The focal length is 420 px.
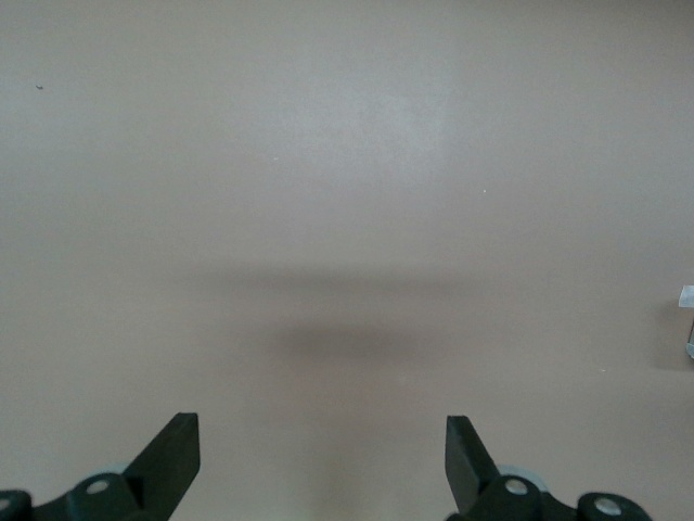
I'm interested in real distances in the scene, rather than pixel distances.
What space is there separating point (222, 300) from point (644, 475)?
2.189 ft

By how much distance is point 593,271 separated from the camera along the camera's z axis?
1.849 ft

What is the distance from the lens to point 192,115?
53.2 centimetres

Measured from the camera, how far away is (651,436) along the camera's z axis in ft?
1.991

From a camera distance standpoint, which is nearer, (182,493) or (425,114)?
(182,493)

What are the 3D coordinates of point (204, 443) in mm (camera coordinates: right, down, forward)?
(-215, 262, 615)

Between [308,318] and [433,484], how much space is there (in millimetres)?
316

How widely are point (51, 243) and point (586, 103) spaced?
723 mm

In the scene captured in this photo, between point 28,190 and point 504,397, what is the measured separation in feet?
2.327

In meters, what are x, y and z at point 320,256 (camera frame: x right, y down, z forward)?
(-0.040, -0.011, 0.564)

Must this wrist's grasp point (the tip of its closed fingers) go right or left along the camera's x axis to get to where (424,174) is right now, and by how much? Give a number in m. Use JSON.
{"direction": "right", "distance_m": 0.106}

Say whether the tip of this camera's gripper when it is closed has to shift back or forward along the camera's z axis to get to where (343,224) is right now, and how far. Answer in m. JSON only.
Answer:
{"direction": "forward", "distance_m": 0.391}

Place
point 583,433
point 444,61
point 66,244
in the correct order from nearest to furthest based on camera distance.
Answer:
1. point 444,61
2. point 66,244
3. point 583,433

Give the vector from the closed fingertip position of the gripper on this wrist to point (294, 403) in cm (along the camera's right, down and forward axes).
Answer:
(-7.0, 13.6, 43.8)

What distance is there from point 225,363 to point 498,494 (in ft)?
1.776

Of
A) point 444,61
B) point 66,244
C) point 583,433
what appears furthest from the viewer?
point 583,433

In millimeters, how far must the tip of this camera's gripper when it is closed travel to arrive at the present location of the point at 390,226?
412

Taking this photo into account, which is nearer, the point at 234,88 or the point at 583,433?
the point at 234,88

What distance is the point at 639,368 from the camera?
588 millimetres

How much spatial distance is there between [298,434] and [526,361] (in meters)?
0.342

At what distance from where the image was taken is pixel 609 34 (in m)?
0.508

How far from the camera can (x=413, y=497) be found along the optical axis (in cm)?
62.9

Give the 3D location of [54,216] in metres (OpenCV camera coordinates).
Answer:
(-0.396, -0.065, 0.557)

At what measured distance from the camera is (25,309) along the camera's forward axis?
581mm

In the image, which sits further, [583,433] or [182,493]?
[583,433]

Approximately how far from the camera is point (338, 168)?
0.542 m

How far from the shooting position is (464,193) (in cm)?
54.6
